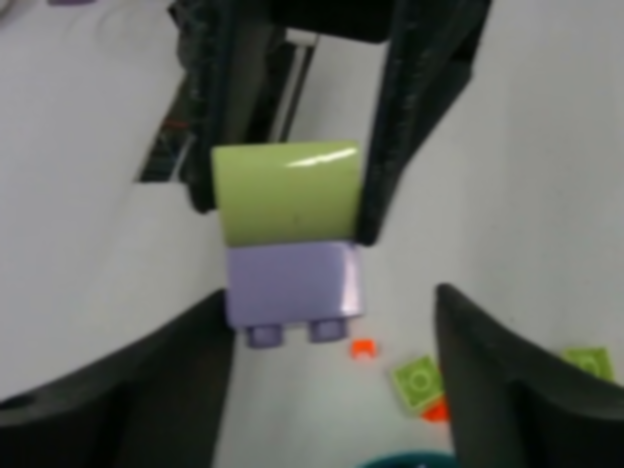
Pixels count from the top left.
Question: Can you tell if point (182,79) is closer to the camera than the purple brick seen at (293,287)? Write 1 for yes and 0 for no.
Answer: 0

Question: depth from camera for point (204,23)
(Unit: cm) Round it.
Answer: 12 cm.

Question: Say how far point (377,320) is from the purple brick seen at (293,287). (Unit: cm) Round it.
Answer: 30 cm.

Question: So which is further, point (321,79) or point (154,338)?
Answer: Point (321,79).

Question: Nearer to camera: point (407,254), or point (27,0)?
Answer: Point (407,254).

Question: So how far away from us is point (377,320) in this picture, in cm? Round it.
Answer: 42 cm.

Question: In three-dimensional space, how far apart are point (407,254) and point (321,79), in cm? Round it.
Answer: 22 cm.

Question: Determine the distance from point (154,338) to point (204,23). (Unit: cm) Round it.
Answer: 7 cm.

